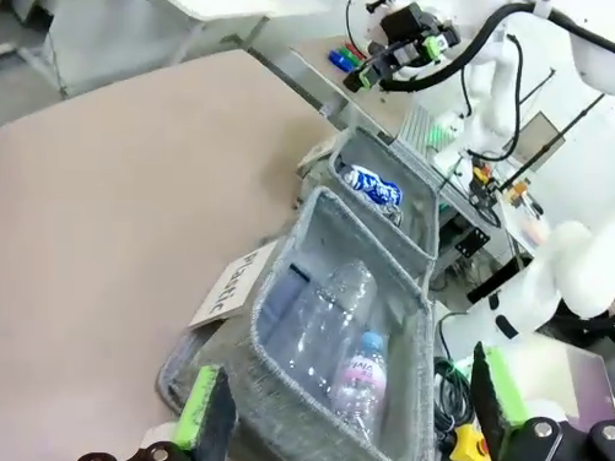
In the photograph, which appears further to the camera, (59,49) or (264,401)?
(59,49)

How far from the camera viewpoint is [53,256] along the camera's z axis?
0.36 m

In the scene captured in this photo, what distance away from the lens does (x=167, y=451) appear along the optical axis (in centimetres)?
9.5

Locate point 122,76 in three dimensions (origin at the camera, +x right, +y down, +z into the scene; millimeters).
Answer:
(-986, -819, 2130)

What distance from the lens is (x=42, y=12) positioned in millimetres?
1966

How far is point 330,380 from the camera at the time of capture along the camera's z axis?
1.496 feet

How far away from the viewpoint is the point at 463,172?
6.205 feet

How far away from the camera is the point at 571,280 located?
691 mm

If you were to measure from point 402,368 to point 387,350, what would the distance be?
0.05 metres

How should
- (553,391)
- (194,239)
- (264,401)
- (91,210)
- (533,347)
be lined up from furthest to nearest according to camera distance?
(533,347), (553,391), (194,239), (91,210), (264,401)

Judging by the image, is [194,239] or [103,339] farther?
[194,239]

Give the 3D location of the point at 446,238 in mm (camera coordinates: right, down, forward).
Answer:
(716, 38, 2225)

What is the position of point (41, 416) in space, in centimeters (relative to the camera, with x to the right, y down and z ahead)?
(-19.7, 13.3, 26.5)

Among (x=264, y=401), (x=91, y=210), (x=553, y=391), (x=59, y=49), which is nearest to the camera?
(x=264, y=401)

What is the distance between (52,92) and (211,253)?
1.75 meters

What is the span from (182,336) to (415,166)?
157.8cm

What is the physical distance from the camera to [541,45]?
2.60 metres

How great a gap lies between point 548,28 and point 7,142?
10.456 feet

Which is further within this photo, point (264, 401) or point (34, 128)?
point (34, 128)

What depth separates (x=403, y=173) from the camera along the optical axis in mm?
868

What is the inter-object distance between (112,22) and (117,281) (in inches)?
71.65

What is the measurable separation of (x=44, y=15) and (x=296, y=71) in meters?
1.79

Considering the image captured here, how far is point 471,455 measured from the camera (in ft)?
2.15
